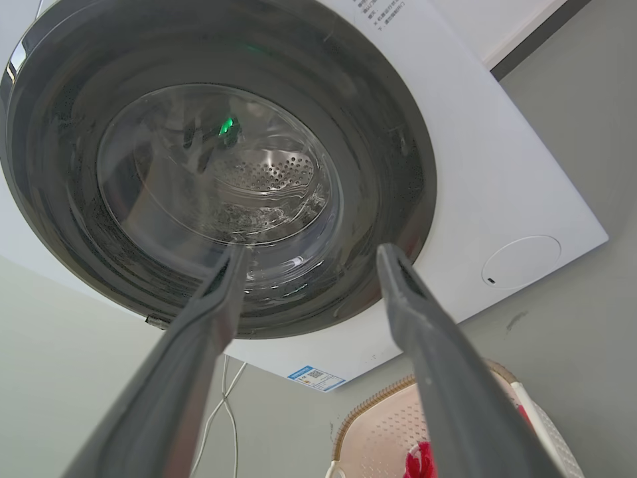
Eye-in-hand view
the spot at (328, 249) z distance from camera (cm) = 44.9
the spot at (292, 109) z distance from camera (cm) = 32.2
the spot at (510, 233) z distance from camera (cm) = 45.5
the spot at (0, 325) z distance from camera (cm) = 101.4
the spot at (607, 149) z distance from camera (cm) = 56.7
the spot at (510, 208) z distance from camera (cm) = 42.6
